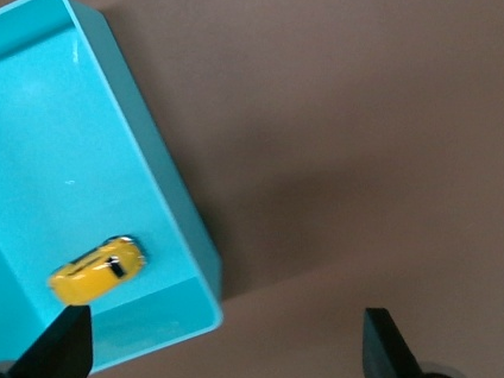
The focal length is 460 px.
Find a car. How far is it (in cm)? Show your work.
Location: (114, 262)
Edge pixels: (57, 296), (139, 247)
Span in the image = √((139 − 57)² + (296 − 247)²) = 96 px
Physical span ≈ 10.0 cm
Depth = focal length × physical span / span in the image = 460 × 10.0 / 96 = 47.9 cm
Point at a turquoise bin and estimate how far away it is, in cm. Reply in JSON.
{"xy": [21, 153], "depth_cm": 47.9}
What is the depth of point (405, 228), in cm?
49.8
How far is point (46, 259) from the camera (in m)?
0.507
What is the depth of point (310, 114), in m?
0.470
